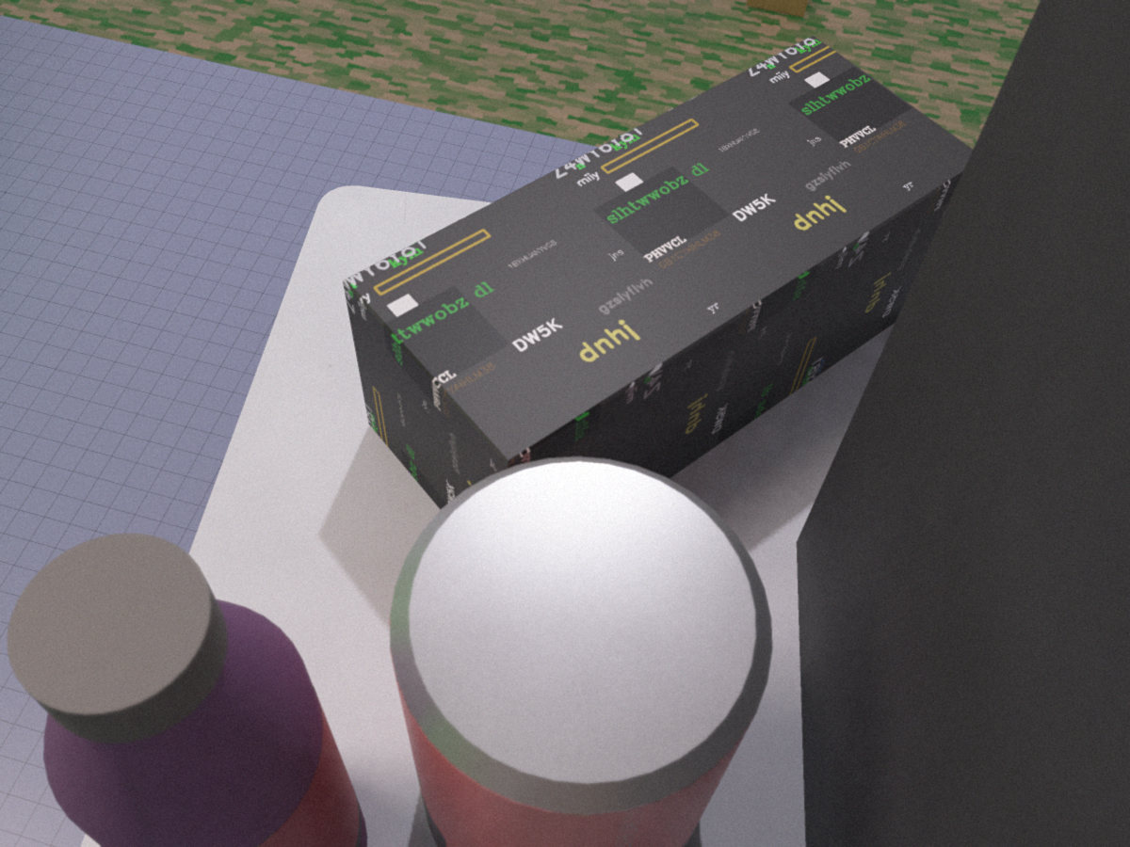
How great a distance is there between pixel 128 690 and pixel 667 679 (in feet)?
0.304

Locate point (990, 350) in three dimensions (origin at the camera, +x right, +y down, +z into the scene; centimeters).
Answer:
(7.5, -1.3, 19.5)

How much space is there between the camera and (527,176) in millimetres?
435

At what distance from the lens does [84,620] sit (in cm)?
16.9

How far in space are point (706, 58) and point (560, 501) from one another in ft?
4.895

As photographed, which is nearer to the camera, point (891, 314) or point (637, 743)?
point (637, 743)

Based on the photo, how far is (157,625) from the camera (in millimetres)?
169

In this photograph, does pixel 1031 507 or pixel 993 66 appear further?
pixel 993 66

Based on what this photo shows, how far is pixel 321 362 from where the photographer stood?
1.241 ft

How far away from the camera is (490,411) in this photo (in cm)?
28.2

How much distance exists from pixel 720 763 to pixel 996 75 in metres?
1.627

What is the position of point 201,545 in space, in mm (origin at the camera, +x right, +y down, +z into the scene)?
(-111, 37, 337)

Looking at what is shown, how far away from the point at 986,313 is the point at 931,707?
0.241 ft

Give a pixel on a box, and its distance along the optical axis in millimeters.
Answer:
(657,279), 310 millimeters

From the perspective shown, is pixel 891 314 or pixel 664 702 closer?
pixel 664 702

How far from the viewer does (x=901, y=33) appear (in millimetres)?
1652

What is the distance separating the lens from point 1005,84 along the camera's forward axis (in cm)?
20.1

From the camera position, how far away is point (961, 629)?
19.5 cm
